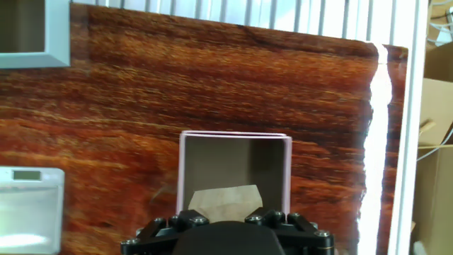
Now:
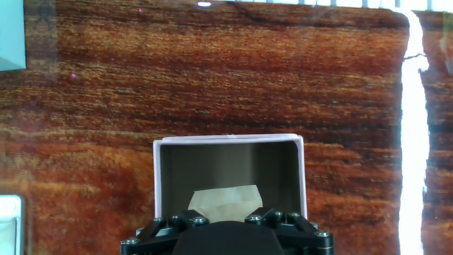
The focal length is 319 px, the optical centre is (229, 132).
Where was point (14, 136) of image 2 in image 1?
[57, 121]
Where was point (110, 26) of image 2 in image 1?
[142, 37]
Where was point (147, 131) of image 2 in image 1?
[168, 124]
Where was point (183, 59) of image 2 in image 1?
[200, 69]
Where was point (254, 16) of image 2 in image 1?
[258, 39]
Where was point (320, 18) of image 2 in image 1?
[309, 45]
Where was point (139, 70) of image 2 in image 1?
[164, 75]
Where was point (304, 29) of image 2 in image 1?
[296, 52]
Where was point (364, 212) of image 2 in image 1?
[328, 193]
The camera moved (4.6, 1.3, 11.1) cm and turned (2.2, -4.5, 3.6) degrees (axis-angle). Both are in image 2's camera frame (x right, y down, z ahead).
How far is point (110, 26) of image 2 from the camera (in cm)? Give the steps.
Match in image 1: (142, 37)
Lens distortion: small
Without the rotation = (142, 37) rotated by (-2.2, 4.5, -3.6) degrees = (164, 57)
Shift in x = 164 - 110 = 54 px
Pixels from centre = 164 - 229 = -65 px
Depth = (focal length * move right - pixels from centre * move ahead) / shift = (319 * 4.6 - (-65) * 11.1) / 54 = (1467.4 - (-721.5)) / 54 = 2188.9 / 54 = 40.5 cm
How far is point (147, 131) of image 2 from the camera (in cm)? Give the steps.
Match in image 1: (168, 124)
Lens distortion: small
Without the rotation = (168, 124) rotated by (-2.2, 4.5, -3.6) degrees = (194, 139)
Shift in x = 194 - 147 = 47 px
Pixels from centre = 194 - 229 = -35 px
Depth = (focal length * move right - pixels from centre * move ahead) / shift = (319 * 4.6 - (-35) * 11.1) / 47 = (1467.4 - (-388.5)) / 47 = 1855.9 / 47 = 39.5 cm
